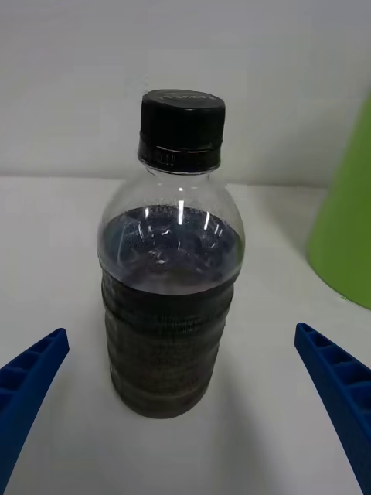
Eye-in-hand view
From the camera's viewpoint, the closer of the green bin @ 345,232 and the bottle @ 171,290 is the bottle.
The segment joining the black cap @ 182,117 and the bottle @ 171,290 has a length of 6 centimeters.
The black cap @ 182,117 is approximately 3 centimeters in width.
